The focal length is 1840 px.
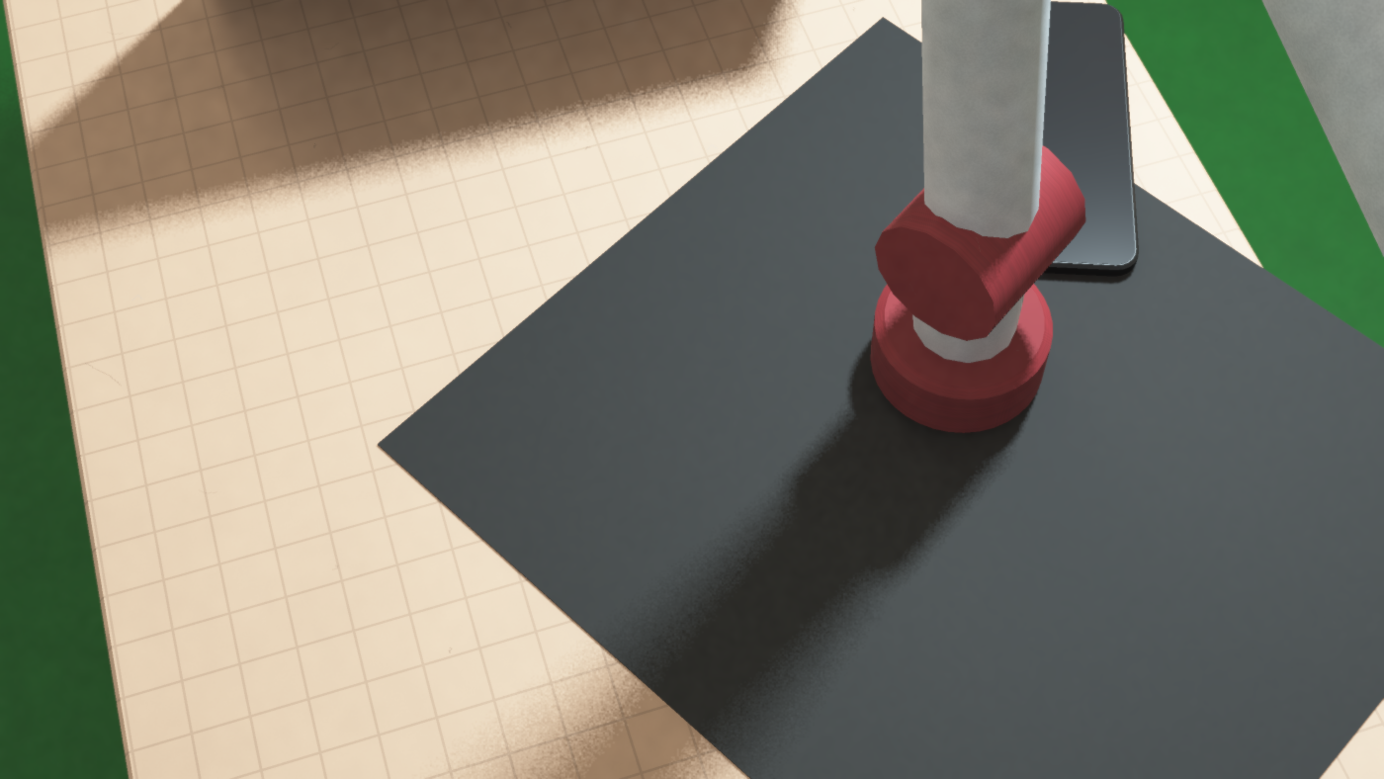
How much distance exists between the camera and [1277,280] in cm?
82.6

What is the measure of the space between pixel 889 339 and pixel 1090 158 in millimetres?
157

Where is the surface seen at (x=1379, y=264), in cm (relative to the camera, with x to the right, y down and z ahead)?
(69.6, -12.7, 186.5)

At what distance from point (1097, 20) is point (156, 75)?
0.462m

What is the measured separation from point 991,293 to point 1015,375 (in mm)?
79

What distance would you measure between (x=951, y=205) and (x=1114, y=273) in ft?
0.552

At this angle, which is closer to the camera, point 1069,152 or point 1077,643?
point 1077,643

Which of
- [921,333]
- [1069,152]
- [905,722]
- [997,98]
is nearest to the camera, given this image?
[997,98]

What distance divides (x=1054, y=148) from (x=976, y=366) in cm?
14.7

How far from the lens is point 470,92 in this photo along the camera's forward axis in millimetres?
894

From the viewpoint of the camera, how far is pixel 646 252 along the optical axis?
841 mm

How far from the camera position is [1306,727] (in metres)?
0.716

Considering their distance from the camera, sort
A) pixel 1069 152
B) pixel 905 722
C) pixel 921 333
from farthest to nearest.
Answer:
pixel 1069 152
pixel 921 333
pixel 905 722

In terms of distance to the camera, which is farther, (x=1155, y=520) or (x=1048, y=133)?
(x=1048, y=133)

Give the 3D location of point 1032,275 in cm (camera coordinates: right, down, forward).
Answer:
(13.1, -4.4, 71.1)

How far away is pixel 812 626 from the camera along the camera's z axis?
0.742 metres

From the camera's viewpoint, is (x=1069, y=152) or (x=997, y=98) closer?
(x=997, y=98)

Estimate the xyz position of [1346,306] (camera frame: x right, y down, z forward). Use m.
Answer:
(0.654, -0.082, 1.838)

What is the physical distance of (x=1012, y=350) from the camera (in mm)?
768

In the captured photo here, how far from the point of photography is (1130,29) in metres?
2.036

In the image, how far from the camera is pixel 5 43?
6.753 ft

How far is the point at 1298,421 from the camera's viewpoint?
78.8cm

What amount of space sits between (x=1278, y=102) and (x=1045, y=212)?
1386 mm
